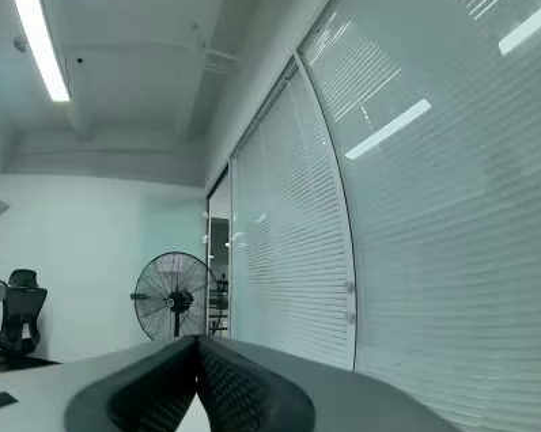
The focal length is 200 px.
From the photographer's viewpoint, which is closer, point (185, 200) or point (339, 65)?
point (339, 65)

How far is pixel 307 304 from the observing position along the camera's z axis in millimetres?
854

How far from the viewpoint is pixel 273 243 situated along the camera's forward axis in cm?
115.2

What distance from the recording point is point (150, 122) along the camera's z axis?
8.291ft

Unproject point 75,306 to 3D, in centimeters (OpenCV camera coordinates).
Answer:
(-209.4, 101.9, 145.4)

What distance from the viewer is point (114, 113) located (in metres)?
2.155

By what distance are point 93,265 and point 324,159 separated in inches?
96.75

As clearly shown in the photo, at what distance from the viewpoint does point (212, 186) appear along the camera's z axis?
7.912 ft

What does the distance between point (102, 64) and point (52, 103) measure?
3.215 ft

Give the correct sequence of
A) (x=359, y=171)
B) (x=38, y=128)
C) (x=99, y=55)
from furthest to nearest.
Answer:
(x=38, y=128) → (x=99, y=55) → (x=359, y=171)

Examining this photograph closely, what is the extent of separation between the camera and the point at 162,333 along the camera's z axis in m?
1.305

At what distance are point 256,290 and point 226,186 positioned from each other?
1.478 meters

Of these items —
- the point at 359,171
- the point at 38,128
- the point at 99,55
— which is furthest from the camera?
the point at 38,128

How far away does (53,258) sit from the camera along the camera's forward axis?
144.8 cm

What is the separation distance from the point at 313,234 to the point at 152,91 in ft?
8.501

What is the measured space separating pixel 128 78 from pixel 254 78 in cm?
161.6

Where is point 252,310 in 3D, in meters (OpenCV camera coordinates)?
(-0.094, 0.599, 1.236)

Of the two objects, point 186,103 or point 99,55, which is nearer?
point 99,55

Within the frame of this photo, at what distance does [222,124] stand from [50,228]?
2.447m

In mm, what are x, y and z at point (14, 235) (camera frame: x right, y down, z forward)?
(-2998, 178, 1206)

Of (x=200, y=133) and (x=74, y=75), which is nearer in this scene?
(x=74, y=75)

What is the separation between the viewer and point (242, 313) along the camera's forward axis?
1330 millimetres

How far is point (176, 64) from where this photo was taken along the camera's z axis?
1.876 meters
